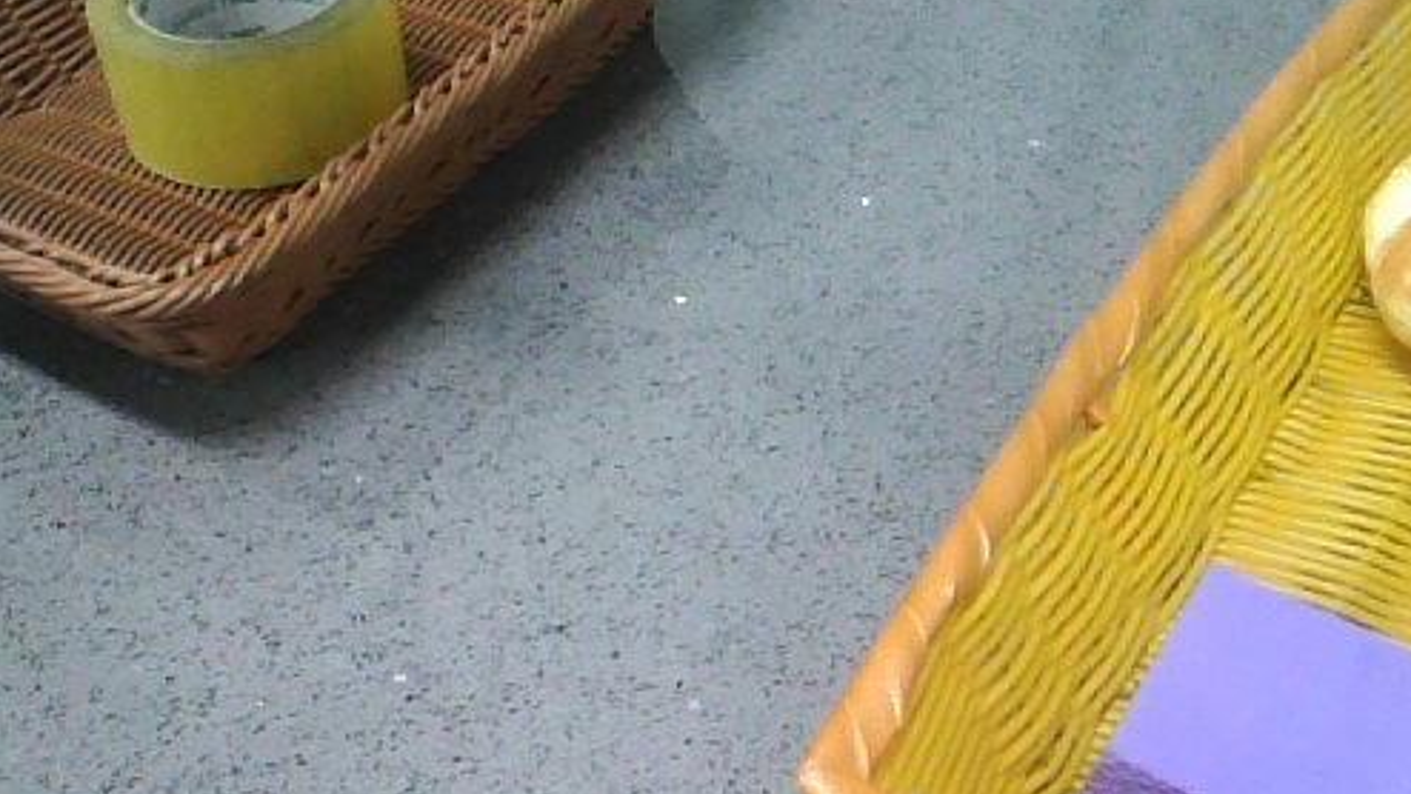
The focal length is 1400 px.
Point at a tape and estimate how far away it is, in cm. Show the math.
Position in the image: (249, 49)
Edges: (101, 61), (404, 61)
Size in the image = 404 - 101 = 303 px
Actual size ≈ 10.7 cm
Depth = focal length * actual size / size in the image = 1400 * 10.7 / 303 = 49.4 cm
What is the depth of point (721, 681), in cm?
37.7
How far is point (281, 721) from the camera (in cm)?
37.8
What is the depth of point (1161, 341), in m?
0.378
